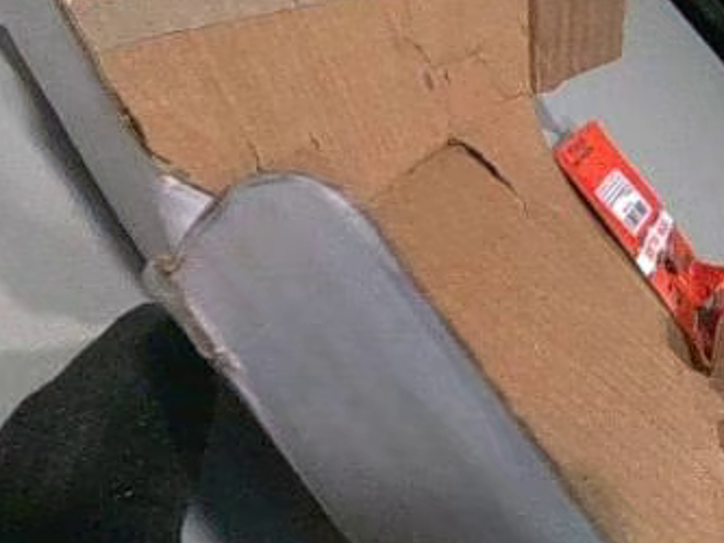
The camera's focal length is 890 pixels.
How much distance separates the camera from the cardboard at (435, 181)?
About 7.5 inches.
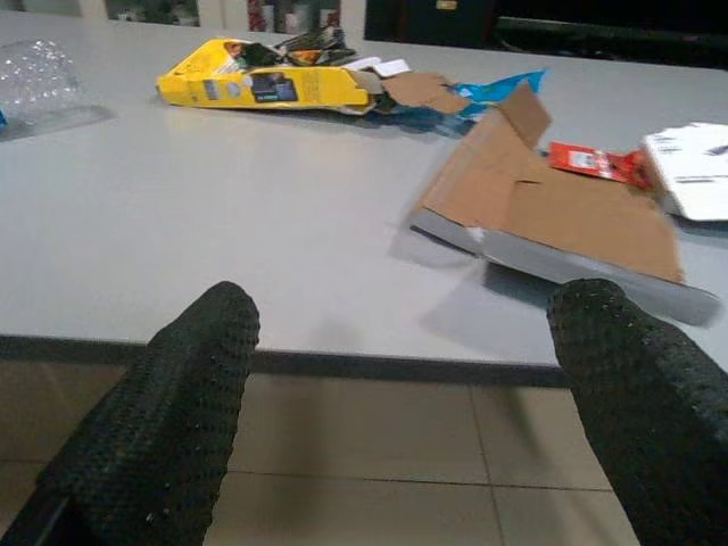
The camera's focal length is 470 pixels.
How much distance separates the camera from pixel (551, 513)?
About 32.9 inches.
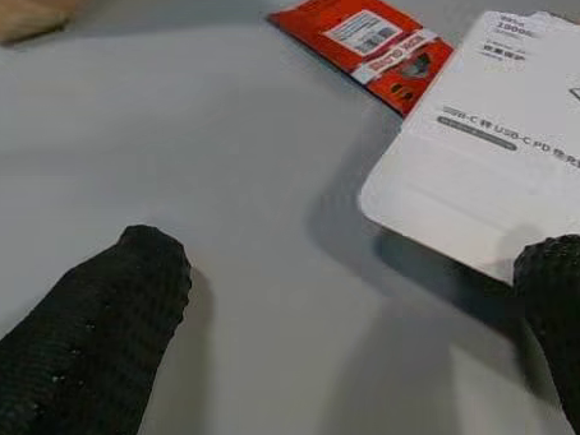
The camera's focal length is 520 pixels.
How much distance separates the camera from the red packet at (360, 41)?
About 7.0 inches.
